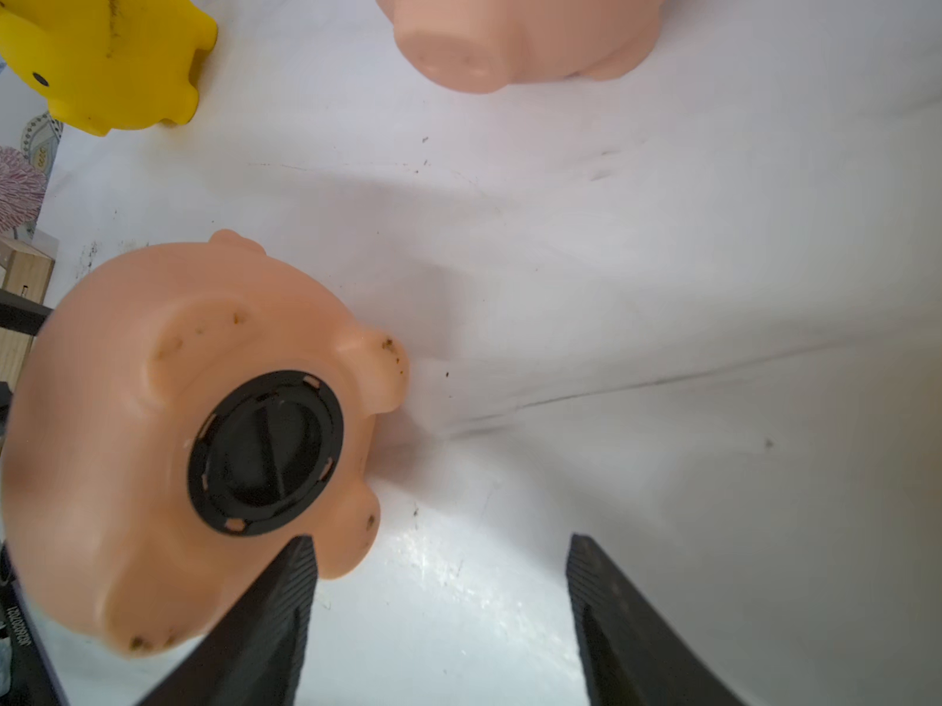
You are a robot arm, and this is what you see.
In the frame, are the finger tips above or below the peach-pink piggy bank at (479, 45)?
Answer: below
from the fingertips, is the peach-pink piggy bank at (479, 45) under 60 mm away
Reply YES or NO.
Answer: NO
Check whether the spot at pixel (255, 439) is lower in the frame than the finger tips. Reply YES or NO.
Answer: NO
